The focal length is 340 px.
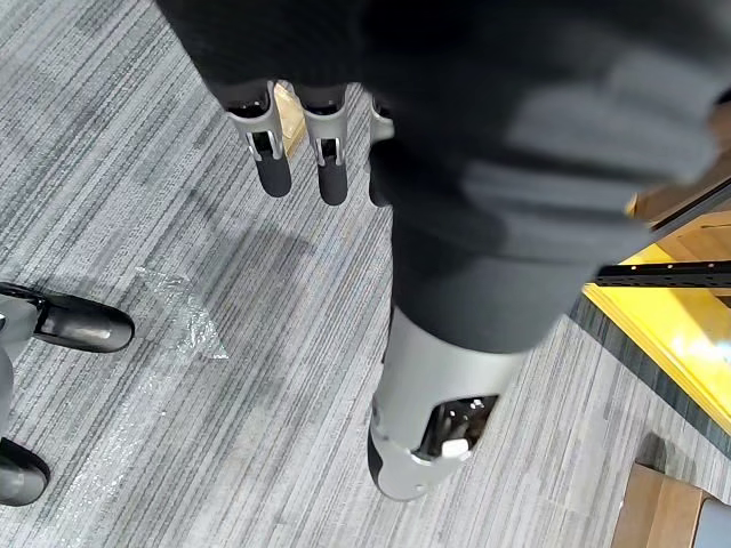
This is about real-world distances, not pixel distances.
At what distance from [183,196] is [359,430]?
1.804ft

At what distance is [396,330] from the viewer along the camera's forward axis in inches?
3.38

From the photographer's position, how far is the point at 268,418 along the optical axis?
24.71 inches

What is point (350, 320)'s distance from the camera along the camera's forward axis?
2.280 ft

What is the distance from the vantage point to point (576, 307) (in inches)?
36.21

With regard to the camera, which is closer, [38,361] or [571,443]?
[38,361]

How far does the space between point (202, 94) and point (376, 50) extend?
71.6 cm

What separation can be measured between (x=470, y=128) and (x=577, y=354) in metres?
1.030

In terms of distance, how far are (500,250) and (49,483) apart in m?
0.726

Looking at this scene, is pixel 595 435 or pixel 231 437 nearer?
pixel 231 437

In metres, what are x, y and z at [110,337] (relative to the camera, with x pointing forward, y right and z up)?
(0.536, -0.411, -0.084)

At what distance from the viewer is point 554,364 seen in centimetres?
87.0

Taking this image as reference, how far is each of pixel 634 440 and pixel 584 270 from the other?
1324 mm

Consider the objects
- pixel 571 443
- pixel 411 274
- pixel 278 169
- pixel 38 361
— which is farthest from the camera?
pixel 571 443

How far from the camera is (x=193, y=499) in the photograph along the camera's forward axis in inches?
22.45

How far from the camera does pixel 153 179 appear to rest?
58.0 cm

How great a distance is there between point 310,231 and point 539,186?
64.2 cm

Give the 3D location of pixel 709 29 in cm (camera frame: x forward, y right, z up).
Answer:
(4.8, 4.7, 3.6)

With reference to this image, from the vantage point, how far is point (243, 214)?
0.632 m

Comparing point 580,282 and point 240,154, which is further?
point 240,154

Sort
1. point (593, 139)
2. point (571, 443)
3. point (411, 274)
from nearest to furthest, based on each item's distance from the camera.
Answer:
1. point (593, 139)
2. point (411, 274)
3. point (571, 443)

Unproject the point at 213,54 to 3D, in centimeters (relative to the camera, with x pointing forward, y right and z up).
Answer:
(7.3, -3.4, 4.8)

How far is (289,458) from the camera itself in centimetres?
64.2
